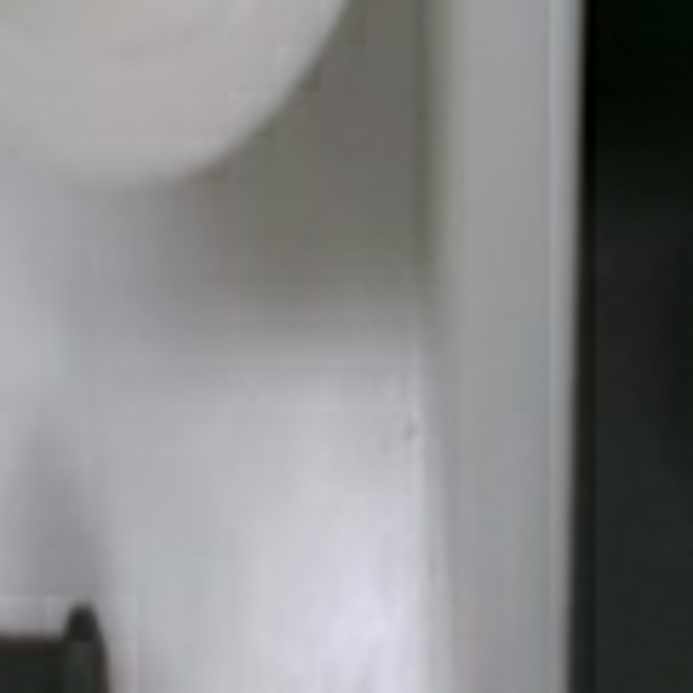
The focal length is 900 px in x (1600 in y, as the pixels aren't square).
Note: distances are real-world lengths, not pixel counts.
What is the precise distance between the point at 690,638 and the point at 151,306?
61 millimetres

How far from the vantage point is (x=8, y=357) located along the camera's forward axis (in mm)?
91

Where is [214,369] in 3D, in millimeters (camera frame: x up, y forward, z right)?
(-1, 91, -13)

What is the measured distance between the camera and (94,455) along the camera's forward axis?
0.093 m

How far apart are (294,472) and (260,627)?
1.1cm

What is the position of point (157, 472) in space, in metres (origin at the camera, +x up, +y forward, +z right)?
(-0.007, 0.094, -0.019)

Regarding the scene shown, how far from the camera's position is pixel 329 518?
9.5 centimetres

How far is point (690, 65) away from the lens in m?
0.084

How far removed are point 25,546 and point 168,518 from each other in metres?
0.014

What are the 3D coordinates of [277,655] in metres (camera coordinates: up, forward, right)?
(-0.018, 0.099, -0.007)

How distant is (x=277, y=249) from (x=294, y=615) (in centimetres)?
2.3

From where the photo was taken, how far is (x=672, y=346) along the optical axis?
0.091 metres

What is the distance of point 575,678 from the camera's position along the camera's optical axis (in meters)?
0.099

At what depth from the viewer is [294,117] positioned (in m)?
0.085

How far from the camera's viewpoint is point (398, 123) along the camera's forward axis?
0.281 feet

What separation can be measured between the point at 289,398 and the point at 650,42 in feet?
0.132

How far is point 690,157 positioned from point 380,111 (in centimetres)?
3.0

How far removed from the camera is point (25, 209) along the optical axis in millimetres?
87
